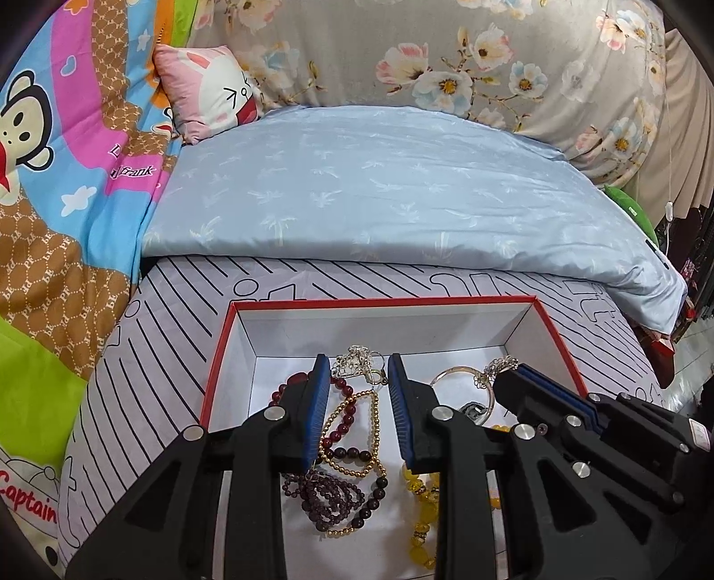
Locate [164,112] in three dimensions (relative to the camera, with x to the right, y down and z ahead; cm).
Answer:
(-48.8, -44.9, 45.6)

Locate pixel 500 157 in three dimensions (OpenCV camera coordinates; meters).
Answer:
(0.400, -0.369, 0.627)

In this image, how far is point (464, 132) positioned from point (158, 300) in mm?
929

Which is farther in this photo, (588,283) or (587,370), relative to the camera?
(588,283)

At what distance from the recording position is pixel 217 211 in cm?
30.3

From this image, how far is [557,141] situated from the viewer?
0.771 meters

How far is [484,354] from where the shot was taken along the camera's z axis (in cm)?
22.2

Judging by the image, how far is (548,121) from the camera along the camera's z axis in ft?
2.389

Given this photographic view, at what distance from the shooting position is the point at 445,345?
21.5 cm

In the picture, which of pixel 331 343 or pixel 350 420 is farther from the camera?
pixel 331 343

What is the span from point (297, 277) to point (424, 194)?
21.9cm

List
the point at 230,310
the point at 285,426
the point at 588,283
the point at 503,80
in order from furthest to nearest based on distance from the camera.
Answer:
1. the point at 503,80
2. the point at 588,283
3. the point at 230,310
4. the point at 285,426

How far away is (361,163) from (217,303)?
33.6cm

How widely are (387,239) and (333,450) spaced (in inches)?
8.10

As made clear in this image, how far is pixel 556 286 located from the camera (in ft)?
0.964

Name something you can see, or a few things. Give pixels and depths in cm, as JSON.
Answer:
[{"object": "red box", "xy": [214, 379], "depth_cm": 13.2}]

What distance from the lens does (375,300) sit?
17.7cm

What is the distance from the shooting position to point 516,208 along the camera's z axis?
1.250ft
